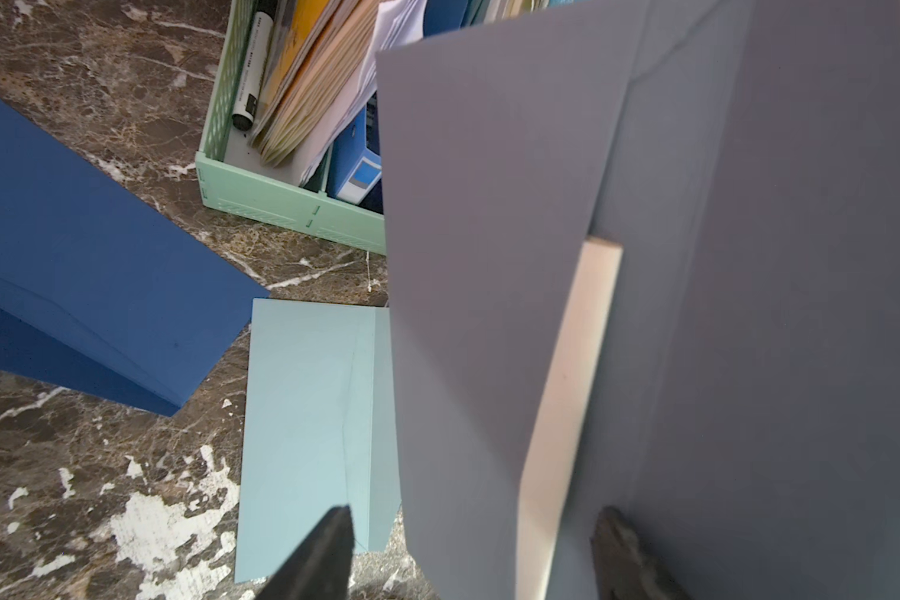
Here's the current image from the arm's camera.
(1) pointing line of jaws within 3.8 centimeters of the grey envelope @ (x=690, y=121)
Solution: No.
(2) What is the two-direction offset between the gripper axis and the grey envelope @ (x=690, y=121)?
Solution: 3.7 centimeters right, then 8.4 centimeters up.
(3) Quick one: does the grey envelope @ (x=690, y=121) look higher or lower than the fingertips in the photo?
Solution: Higher.
